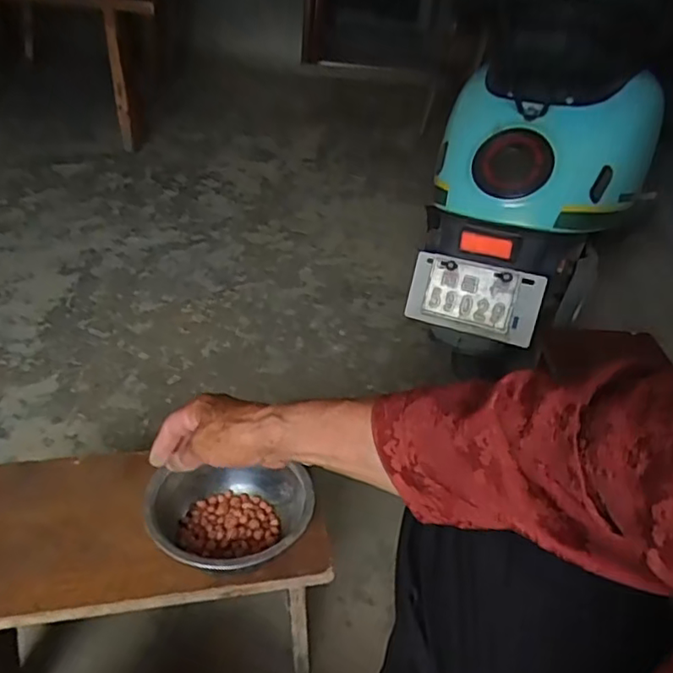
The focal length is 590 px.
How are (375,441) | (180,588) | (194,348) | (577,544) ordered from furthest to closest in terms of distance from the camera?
(194,348) > (180,588) > (375,441) > (577,544)

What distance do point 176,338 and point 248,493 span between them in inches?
28.14

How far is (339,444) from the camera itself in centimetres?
43.1

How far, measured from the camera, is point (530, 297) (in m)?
0.921

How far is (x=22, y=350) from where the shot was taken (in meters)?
1.244

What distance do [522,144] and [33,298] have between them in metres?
1.157

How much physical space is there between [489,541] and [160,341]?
1054 millimetres

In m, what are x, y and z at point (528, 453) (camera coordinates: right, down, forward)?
(0.118, 0.072, 0.365)

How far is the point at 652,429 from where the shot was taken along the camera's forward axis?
0.985 feet

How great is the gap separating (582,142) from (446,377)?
553 mm

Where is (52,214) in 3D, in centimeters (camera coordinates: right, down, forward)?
(-91.0, -39.2, 189.2)

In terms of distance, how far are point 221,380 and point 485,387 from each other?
880mm

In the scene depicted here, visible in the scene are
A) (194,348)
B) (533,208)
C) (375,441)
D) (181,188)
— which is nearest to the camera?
(375,441)

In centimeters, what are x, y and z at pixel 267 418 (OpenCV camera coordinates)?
(-5.2, 6.2, 44.6)

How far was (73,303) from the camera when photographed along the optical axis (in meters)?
1.420

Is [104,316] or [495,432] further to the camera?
[104,316]

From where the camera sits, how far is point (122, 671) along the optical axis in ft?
2.365

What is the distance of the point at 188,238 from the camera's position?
1.809 metres

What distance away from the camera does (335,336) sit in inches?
54.35

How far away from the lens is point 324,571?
0.603 metres

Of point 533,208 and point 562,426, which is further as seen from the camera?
point 533,208

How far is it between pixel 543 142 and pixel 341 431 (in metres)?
0.751
